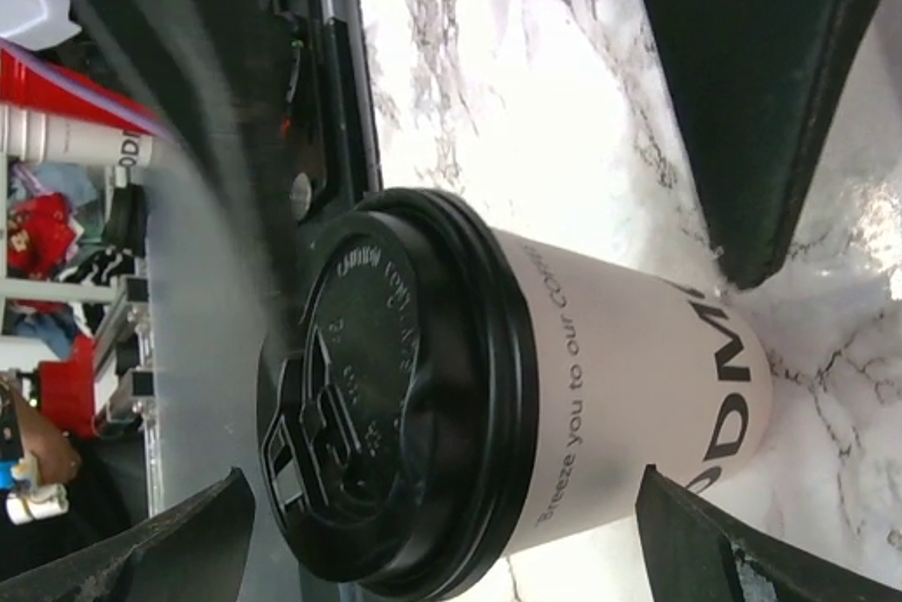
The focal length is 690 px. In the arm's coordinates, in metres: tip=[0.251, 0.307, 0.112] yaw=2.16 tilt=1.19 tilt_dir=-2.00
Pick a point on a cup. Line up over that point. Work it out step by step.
Cup: pixel (484, 393)
Spot straight below the gripper: (442, 495)
Offset right in the image ≈ 0.029 m
Offset up in the image ≈ 0.020 m
Image right, in the arm's axes = (cos(yaw), sin(yaw)) = (cos(2.16), sin(2.16)) = (-0.556, 0.831)
Image up, in the arm's axes = (-sin(yaw), cos(yaw)) = (-0.831, -0.556)
Move = offset right · image right + offset up · image up = 0.029 · (-0.556, 0.831) + 0.020 · (-0.831, -0.556) = (-0.033, 0.013) m
New position = tip + move = (0.251, 0.307) + (-0.033, 0.013) = (0.218, 0.320) m
Length of the move = √((-0.033)² + 0.013²) = 0.035 m
Already lined up (within 0.02 m)? 0.035 ≥ 0.02, so no
